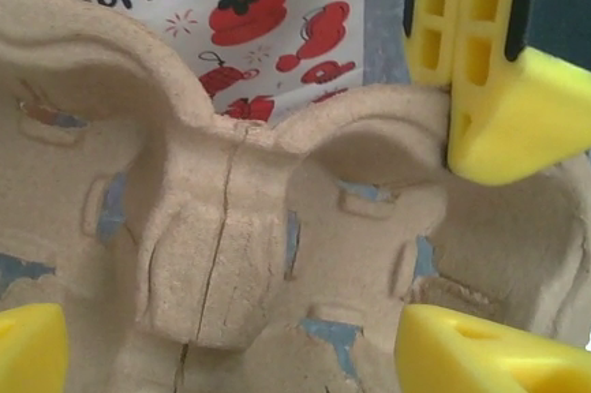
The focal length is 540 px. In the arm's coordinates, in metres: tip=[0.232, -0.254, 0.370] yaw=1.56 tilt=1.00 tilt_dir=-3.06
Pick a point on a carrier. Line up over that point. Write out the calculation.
Carrier: at (202, 251)
Going straight down, the gripper lands at: (266, 370)
Offset right in the picture ≈ -0.010 m
Offset up in the picture ≈ 0.022 m
Picture right, in the arm's axes = (cos(yaw), sin(yaw)) = (cos(1.56), sin(1.56)) = (0.011, 1.000)
Picture up, in the arm's axes = (-sin(yaw), cos(yaw)) = (-1.000, 0.011)
Move = offset right * picture right + offset up * picture up = -0.010 * (0.011, 1.000) + 0.022 * (-1.000, 0.011) = (-0.022, -0.010) m
New position = tip + move = (0.232, -0.254) + (-0.022, -0.010) = (0.210, -0.264) m
Distance to move = sqrt((-0.022)^2 + (-0.010)^2) = 0.024 m
Lined up already (within 0.02 m)? 0.024 >= 0.02, so no
